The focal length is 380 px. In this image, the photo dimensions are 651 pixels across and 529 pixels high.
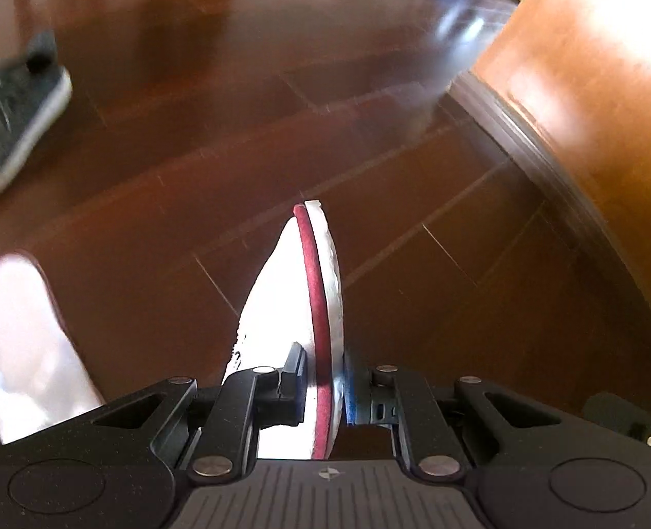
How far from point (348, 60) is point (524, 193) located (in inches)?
15.94

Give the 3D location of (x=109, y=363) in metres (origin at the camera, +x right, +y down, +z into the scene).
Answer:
(-0.187, 0.085, 0.287)

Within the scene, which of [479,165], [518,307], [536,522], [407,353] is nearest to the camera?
[536,522]

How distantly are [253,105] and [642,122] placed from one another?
664 mm

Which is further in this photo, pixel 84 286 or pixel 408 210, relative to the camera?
pixel 408 210

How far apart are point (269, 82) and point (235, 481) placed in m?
0.567

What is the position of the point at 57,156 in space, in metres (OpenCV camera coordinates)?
(-0.312, -0.126, 0.355)

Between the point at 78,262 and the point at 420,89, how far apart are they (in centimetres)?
64.4

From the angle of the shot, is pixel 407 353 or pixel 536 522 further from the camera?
pixel 407 353

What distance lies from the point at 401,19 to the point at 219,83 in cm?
61.8

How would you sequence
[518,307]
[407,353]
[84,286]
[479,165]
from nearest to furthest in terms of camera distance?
[84,286] < [407,353] < [518,307] < [479,165]

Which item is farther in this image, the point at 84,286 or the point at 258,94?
the point at 258,94

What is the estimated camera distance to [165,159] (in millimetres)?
403

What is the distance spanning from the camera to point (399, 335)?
0.400m

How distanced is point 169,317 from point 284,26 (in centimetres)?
58.2

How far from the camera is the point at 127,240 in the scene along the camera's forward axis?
345mm

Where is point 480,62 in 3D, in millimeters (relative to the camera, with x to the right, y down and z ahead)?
(305, -401, 642)

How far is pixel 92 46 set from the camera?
45.1cm

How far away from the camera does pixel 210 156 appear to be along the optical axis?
42.6 cm

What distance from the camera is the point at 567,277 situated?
57.4cm

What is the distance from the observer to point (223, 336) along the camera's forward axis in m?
0.335

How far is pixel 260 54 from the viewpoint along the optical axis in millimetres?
554

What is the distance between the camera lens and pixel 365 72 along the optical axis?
0.630 m
